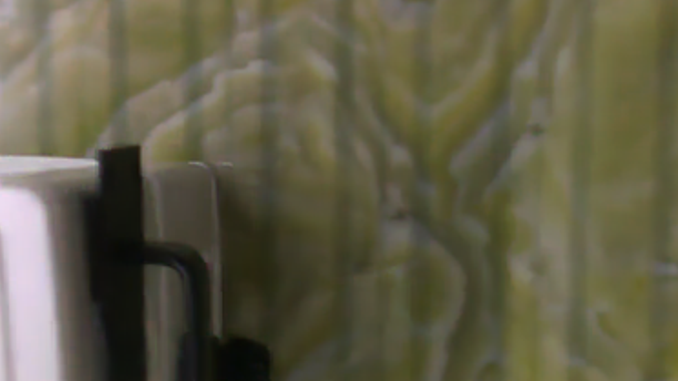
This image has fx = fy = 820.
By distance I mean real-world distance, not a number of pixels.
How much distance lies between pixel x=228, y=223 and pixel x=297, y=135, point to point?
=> They're about 5.8 cm apart.
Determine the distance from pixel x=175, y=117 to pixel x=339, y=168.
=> Best guess: 8.9 cm.
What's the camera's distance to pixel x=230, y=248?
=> I'd say 42.9 cm.
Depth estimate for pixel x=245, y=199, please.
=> It's 42.6 cm away.
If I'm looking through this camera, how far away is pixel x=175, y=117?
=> Around 42.7 cm.
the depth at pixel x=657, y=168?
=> I'd say 40.6 cm.
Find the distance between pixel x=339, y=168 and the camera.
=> It's 42.0 cm away.
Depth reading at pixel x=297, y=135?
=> I'd estimate 42.1 cm.
